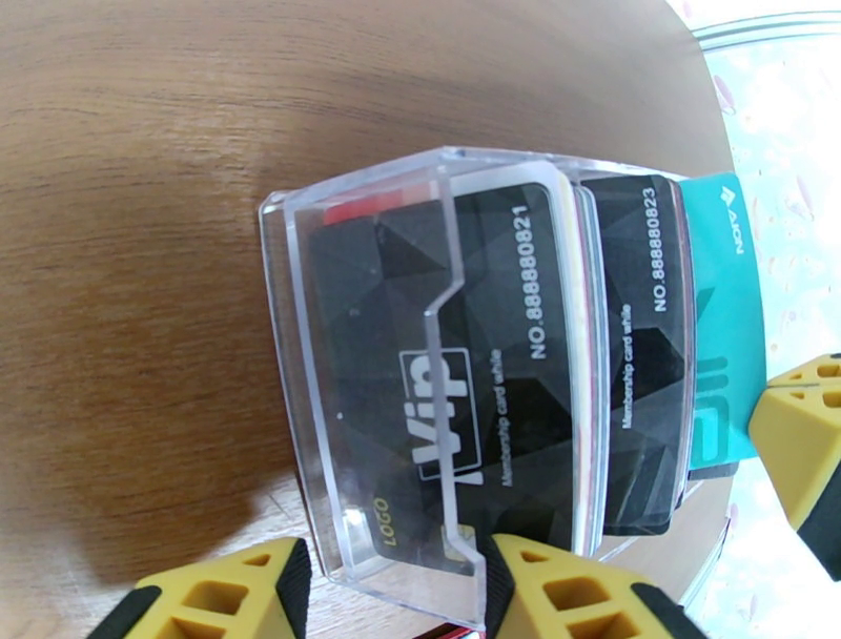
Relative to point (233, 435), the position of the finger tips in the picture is lower.
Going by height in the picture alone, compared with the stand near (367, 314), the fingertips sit lower.
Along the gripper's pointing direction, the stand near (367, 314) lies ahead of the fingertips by 2.0 centimeters.
